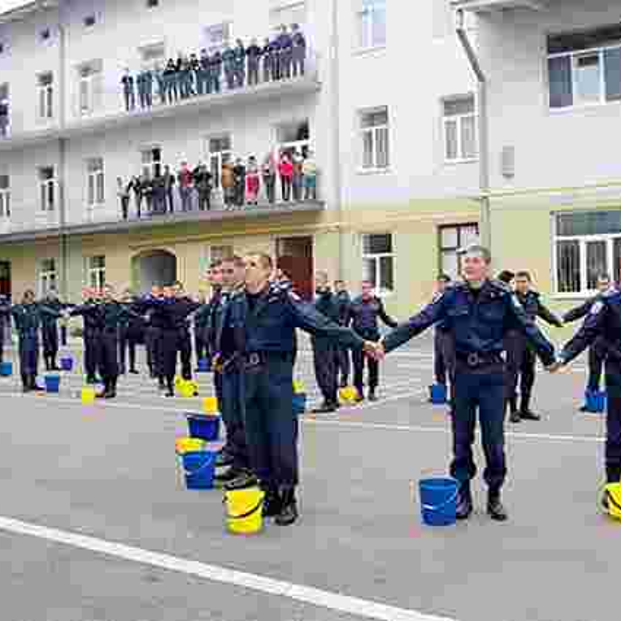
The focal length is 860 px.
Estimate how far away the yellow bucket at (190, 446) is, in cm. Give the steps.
Edge pixels: (175, 445), (206, 443)
Real size ≈ 31.8 cm
Size in the image = √((206 - 175)² + (445 - 443)²) = 31 px
Distance from the camera = focal length · real size / size in the image = 860 · 31.8 / 31 = 882.2 cm
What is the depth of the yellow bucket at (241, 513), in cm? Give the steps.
Edge pixels: (244, 487), (244, 534)
Real size ≈ 34.1 cm
Size in the image = 534 - 487 = 47 px
Distance from the camera = focal length · real size / size in the image = 860 · 34.1 / 47 = 624.0 cm
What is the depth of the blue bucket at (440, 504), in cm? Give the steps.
Edge pixels: (437, 476), (437, 526)
Real size ≈ 37.0 cm
Size in the image = 526 - 476 = 50 px
Distance from the camera = focal length · real size / size in the image = 860 · 37.0 / 50 = 636.4 cm
